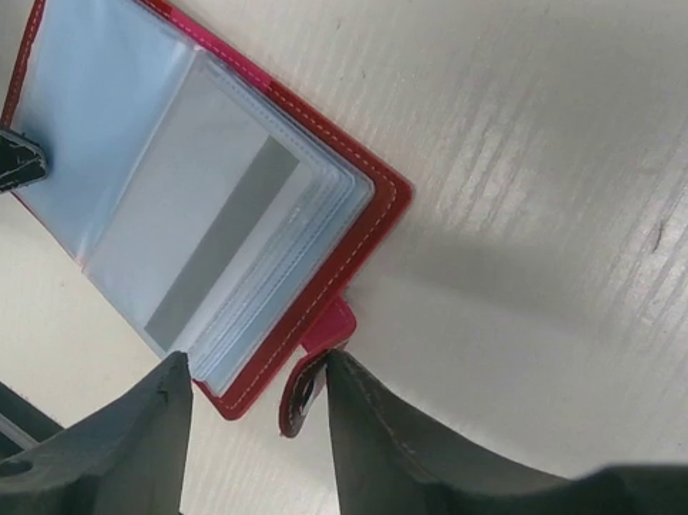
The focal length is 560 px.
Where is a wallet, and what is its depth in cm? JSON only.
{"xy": [221, 212], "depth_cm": 18.6}
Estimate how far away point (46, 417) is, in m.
0.263
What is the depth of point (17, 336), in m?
0.260
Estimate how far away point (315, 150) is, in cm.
16.7
